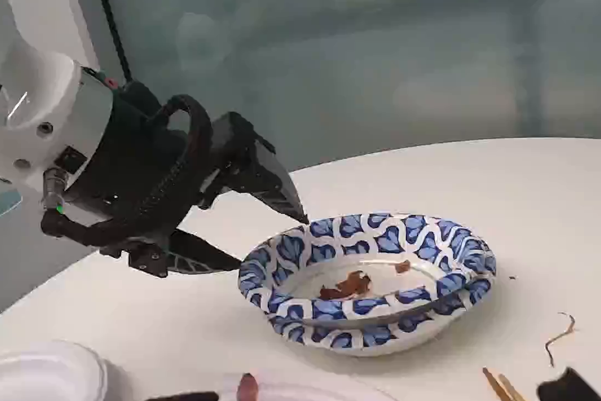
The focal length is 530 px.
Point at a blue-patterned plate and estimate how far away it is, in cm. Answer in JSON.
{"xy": [310, 257], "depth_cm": 46.9}
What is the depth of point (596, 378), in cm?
32.6
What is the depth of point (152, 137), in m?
0.315
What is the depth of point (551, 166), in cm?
66.5
